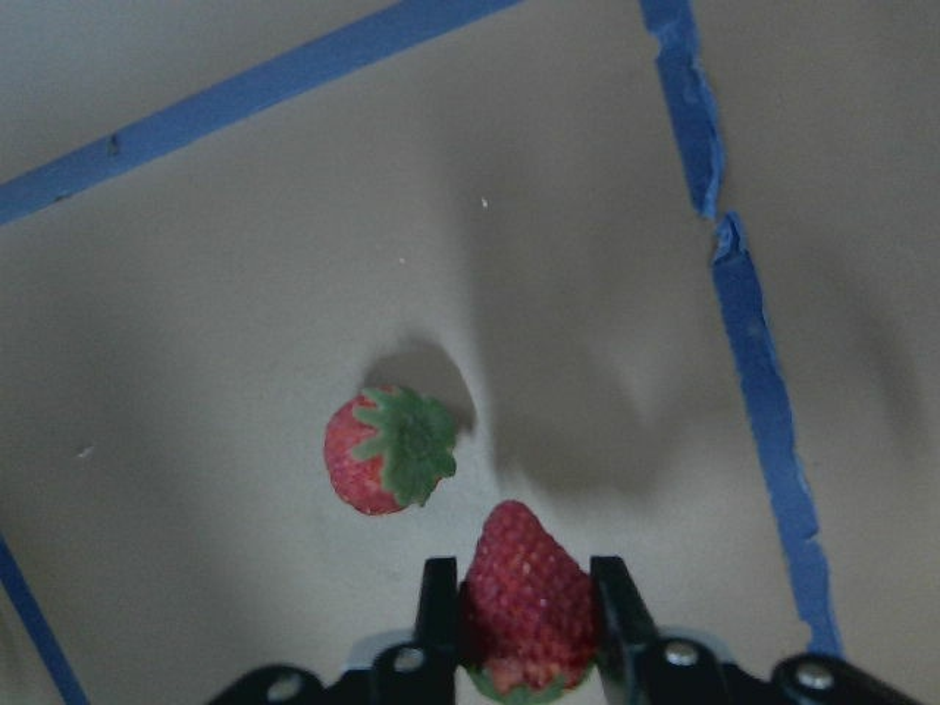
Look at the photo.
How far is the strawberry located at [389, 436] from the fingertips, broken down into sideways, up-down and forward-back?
Left 1.2 inches / up 1.5 inches / back 0.0 inches
